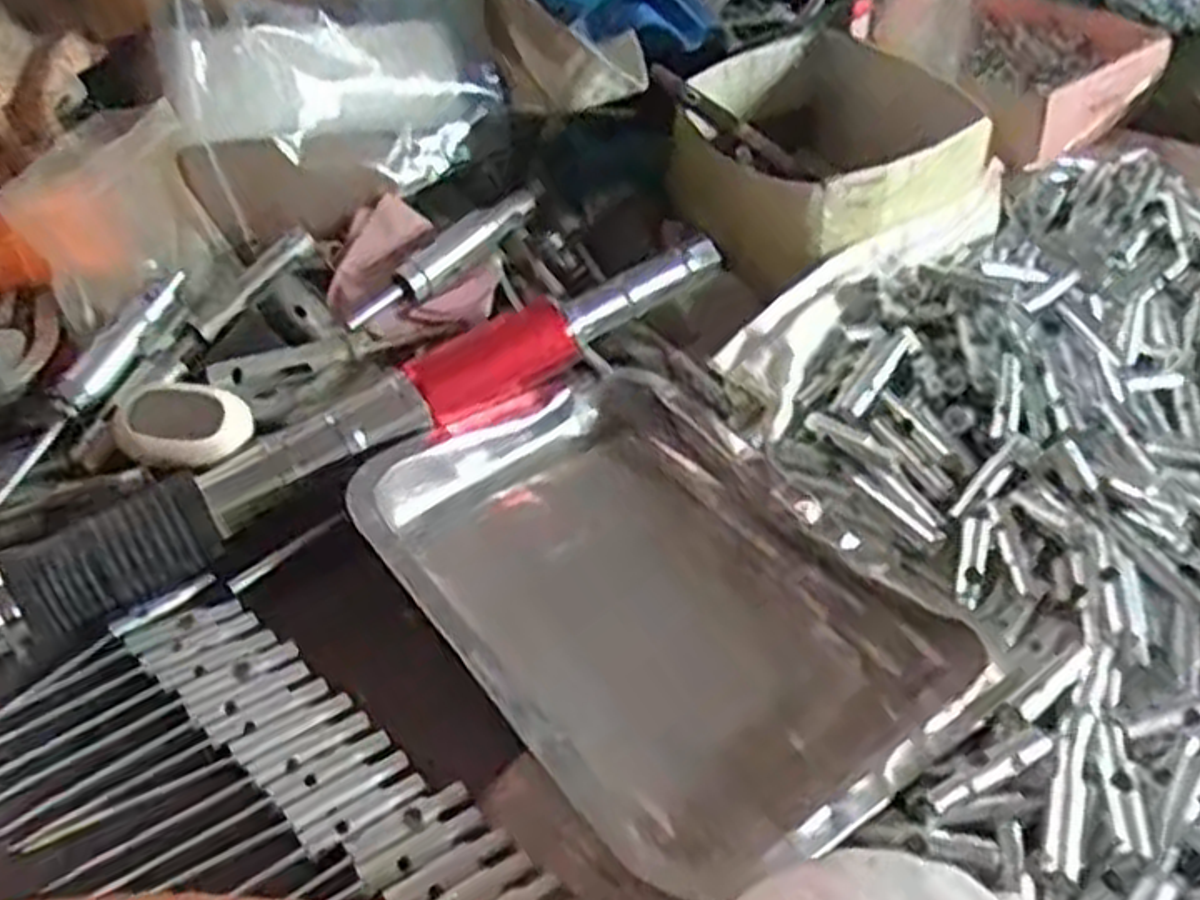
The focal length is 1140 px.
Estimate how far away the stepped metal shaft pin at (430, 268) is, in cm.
62.1
